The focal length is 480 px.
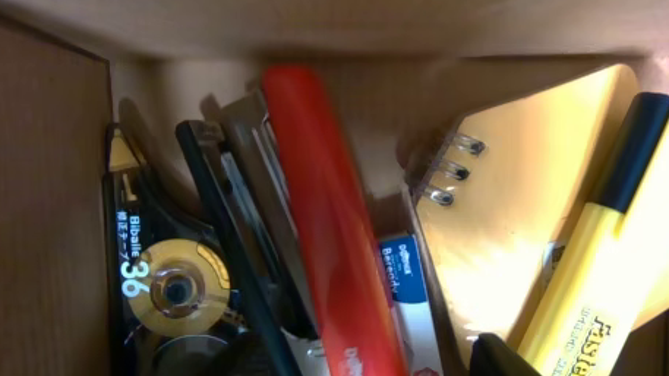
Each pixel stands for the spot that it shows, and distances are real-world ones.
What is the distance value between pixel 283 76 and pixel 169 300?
0.233 ft

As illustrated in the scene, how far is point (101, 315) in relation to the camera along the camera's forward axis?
5.35 inches

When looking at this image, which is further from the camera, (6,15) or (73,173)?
(73,173)

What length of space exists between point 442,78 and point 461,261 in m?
0.06

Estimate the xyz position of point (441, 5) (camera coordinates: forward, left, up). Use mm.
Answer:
(95, -22, 37)

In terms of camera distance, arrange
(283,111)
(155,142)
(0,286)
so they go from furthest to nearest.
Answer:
(155,142) → (283,111) → (0,286)

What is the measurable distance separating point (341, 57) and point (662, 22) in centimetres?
8.3

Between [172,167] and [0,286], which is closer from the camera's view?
[0,286]

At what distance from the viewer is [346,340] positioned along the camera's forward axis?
0.379ft

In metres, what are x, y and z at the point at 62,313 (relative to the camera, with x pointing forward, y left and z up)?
(0.117, 0.065, -0.030)

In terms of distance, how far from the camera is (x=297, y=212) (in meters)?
0.12

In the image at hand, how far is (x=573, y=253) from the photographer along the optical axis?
12.6 cm

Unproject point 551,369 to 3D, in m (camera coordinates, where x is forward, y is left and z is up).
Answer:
(0.125, -0.059, -0.050)

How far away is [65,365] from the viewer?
4.60 inches

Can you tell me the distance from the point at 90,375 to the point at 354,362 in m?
0.07

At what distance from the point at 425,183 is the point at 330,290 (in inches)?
1.67

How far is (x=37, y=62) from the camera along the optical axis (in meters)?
0.11

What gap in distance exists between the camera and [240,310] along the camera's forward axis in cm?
13.8

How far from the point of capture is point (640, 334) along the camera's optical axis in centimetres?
15.6

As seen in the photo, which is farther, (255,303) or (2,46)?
(255,303)

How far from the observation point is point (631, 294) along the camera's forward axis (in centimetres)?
12.2

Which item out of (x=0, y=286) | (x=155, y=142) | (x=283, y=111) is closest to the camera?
(x=0, y=286)

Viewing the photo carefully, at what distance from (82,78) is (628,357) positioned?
19.0 centimetres
